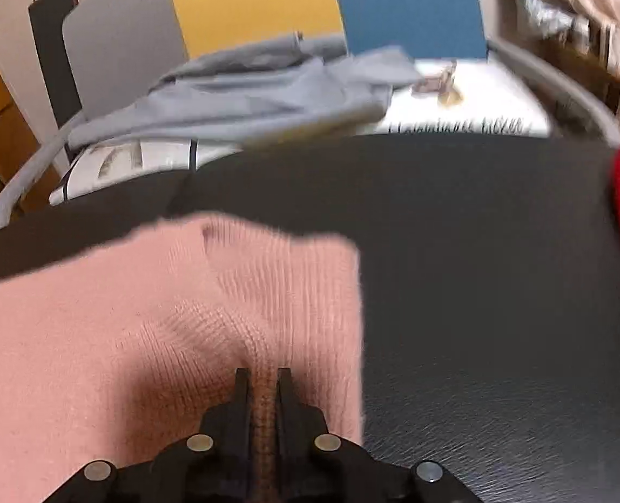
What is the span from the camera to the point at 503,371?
5.38 inches

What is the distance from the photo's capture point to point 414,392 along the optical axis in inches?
5.44

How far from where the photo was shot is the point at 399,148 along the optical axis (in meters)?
0.275

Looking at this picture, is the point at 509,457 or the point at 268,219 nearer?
the point at 509,457

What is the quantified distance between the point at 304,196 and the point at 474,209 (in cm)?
12.3

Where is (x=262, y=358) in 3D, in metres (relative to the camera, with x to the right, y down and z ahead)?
(-0.018, 0.041, 0.124)

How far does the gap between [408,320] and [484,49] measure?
0.826 meters

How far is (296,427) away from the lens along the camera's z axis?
8.1 centimetres

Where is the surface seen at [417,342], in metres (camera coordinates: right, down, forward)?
(0.054, 0.043, 0.156)

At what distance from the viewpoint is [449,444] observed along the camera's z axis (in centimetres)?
11.8

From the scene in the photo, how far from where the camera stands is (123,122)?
0.626 metres

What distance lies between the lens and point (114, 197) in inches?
12.07

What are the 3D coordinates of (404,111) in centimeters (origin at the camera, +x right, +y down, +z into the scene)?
(16.9, -24.2, 53.0)

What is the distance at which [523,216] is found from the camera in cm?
20.5

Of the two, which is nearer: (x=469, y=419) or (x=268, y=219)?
(x=469, y=419)

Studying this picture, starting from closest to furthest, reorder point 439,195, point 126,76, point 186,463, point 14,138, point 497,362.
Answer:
point 186,463 → point 497,362 → point 439,195 → point 126,76 → point 14,138

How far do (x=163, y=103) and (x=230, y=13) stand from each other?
11.27 inches

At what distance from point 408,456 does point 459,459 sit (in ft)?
0.079

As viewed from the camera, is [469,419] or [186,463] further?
[469,419]

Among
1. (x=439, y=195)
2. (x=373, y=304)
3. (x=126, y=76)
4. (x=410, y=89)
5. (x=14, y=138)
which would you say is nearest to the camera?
(x=373, y=304)

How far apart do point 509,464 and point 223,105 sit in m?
0.642

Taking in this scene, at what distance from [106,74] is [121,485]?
39.31 inches

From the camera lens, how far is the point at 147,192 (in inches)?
11.69
